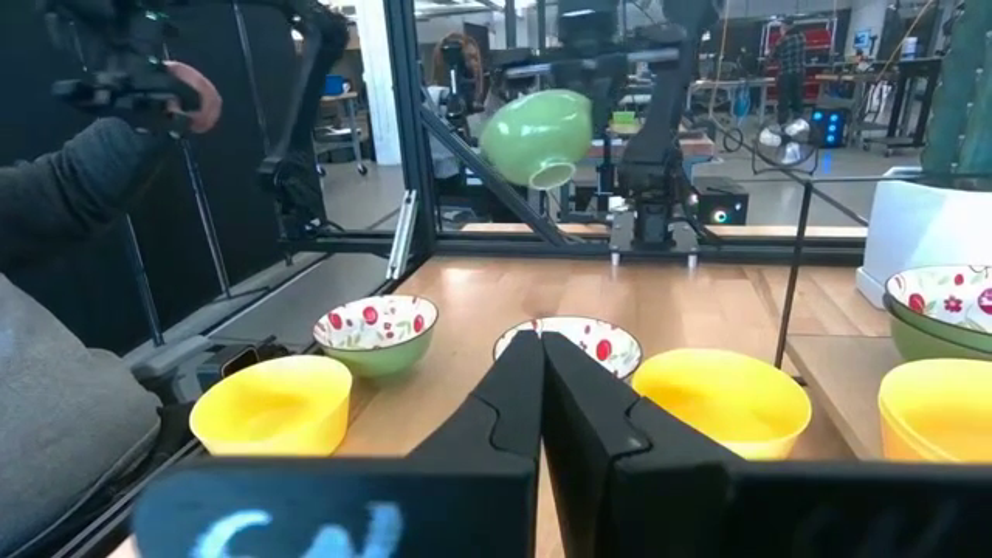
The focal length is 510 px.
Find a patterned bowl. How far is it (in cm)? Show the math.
Pixel: (374, 334)
Edge pixels: (313, 336), (431, 336)
Size in the image = 431 - 313 = 118 px
Real size ≈ 12.8 cm
Distance from the camera = focal length * real size / size in the image = 510 * 12.8 / 118 = 55.3 cm
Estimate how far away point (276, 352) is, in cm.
54.3
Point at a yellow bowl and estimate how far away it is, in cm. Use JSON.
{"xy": [273, 409], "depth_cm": 47.7}
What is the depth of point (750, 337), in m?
0.585
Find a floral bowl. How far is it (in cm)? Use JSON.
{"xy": [938, 295], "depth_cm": 40.1}
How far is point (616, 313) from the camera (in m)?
0.676
